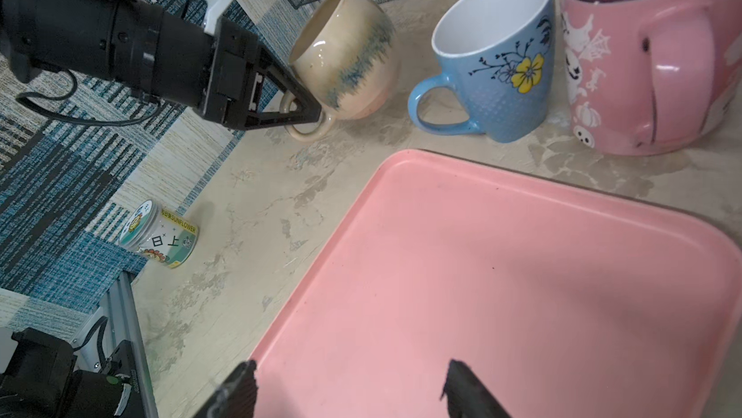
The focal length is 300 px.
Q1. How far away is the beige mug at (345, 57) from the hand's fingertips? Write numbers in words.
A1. Twenty-three centimetres.

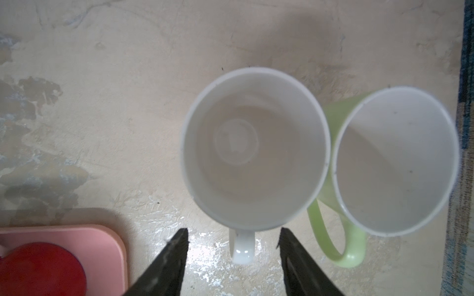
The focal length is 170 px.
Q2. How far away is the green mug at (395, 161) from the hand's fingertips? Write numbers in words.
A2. Thirteen centimetres.

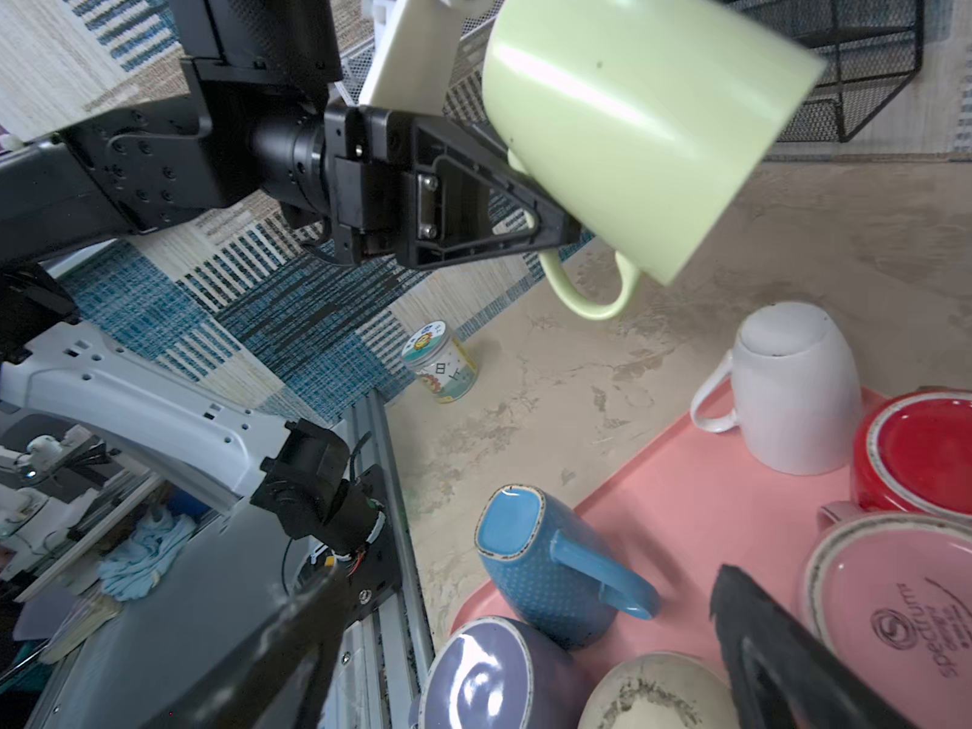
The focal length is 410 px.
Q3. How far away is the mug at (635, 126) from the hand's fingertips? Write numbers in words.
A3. Thirteen centimetres.

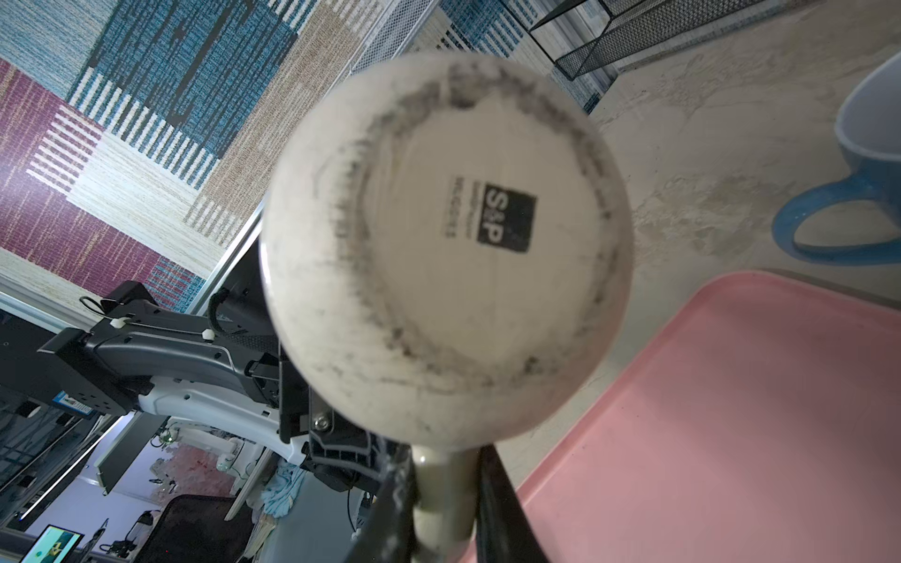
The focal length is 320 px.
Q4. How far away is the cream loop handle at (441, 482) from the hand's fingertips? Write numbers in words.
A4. Three centimetres.

